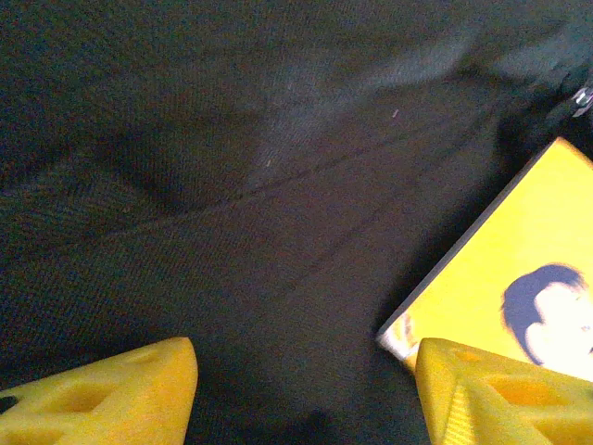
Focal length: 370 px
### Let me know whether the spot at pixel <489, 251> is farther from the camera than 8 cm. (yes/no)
yes

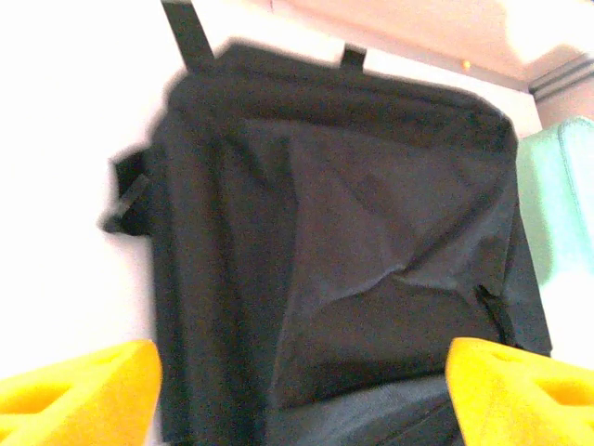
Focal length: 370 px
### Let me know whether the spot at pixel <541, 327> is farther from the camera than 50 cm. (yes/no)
no

